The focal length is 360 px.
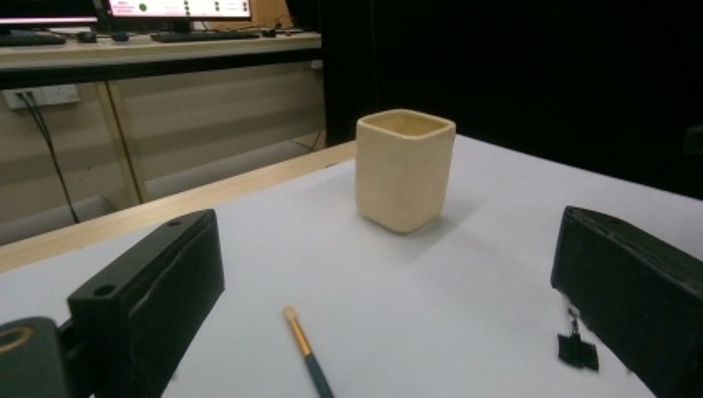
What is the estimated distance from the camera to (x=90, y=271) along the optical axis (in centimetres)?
31.8

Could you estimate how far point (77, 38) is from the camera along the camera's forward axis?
1.317 metres

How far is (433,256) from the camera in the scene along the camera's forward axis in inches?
13.93

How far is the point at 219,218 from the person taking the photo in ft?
1.327

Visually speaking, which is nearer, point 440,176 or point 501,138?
point 440,176

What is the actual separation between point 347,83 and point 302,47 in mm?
210

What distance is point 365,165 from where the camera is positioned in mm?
370

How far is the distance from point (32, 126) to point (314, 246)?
1.227 meters

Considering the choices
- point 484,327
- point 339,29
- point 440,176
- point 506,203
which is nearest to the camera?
point 484,327

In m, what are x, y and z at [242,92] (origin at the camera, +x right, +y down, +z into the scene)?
(-0.477, -0.471, 1.571)

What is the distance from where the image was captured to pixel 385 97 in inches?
52.89

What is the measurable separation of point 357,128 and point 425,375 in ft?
0.757

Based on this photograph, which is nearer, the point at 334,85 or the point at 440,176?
the point at 440,176

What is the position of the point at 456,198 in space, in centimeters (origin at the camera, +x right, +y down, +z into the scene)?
(13.4, -0.2, 46.2)

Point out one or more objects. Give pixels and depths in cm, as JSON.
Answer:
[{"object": "cup", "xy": [405, 169], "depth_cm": 34.3}, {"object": "orange-tipped brush", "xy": [305, 349], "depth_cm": 24.8}]

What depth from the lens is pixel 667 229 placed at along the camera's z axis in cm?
40.8

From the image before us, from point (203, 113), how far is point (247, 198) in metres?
1.198

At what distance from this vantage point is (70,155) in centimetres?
120.1
